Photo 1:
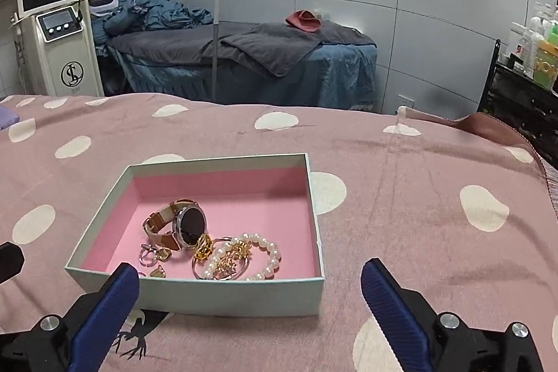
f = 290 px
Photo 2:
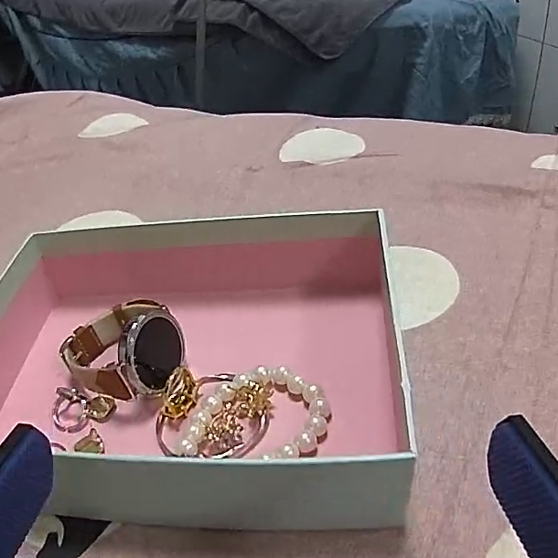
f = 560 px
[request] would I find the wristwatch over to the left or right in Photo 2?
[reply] left
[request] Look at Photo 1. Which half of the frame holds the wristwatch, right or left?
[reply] left
